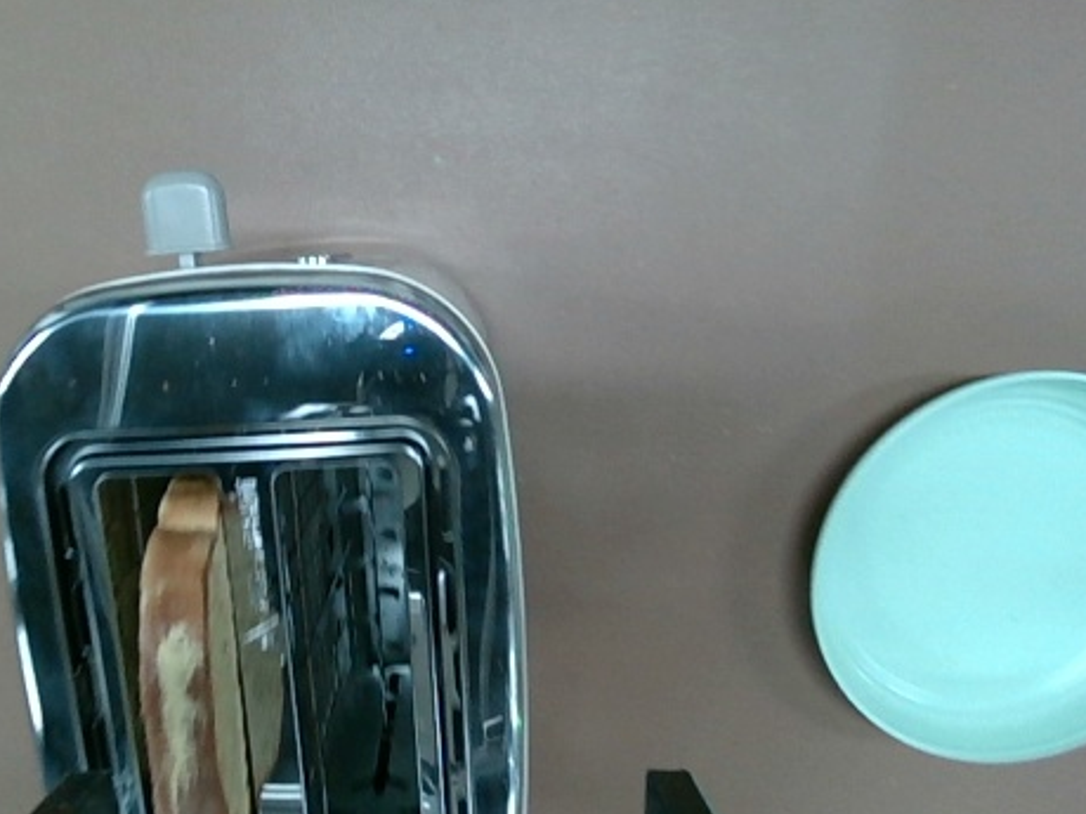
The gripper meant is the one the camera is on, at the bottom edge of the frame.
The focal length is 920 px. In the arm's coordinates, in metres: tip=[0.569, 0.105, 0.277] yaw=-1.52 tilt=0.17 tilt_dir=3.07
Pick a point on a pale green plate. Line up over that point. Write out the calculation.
Pale green plate: pixel (1002, 572)
Where the gripper would land: (411, 566)
Offset right in the image ≈ 0.283 m
Offset up in the image ≈ -0.078 m
Image right, in the arm's axes = (cos(yaw), sin(yaw)) = (cos(-1.52), sin(-1.52)) = (0.051, -0.999)
Image up, in the arm's axes = (-sin(yaw), cos(yaw)) = (0.999, 0.051)
Move = offset right × image right + offset up × image up = 0.283 × (0.051, -0.999) + (-0.078) × (0.999, 0.051) = (-0.063, -0.287) m
Goal = tip + move = (0.569, 0.105) + (-0.063, -0.287) = (0.506, -0.182) m
Length of the move = √((-0.063)² + (-0.287)²) = 0.294 m
Already lined up (within 0.02 m)? 0.294 ≥ 0.02, so no
